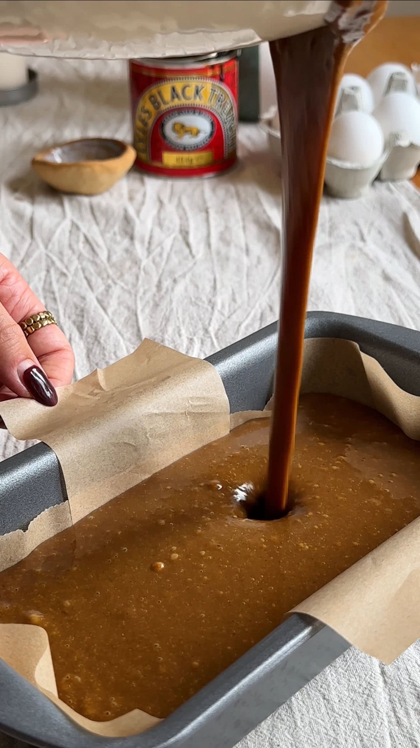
[INFO] width of the treacle tin at <185, 114> (cm): 8
[INFO] width of the white egg at <356, 139> (cm): 4
[INFO] longest side of the small wooden bowl at <84, 164> (cm): 8
